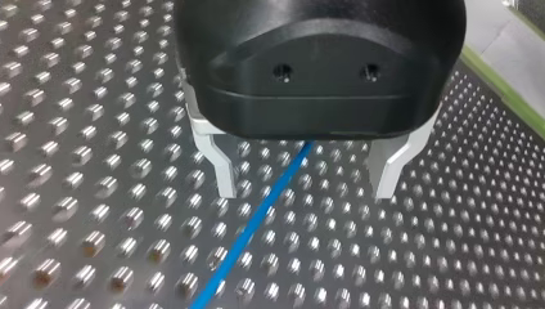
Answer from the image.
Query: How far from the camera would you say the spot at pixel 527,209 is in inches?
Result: 13.8 inches
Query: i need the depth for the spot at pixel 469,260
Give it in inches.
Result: 10.8 inches
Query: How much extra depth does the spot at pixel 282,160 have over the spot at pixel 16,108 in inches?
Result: 2.4 inches
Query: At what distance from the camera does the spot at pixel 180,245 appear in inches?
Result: 7.3 inches
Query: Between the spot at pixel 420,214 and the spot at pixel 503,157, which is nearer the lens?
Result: the spot at pixel 420,214
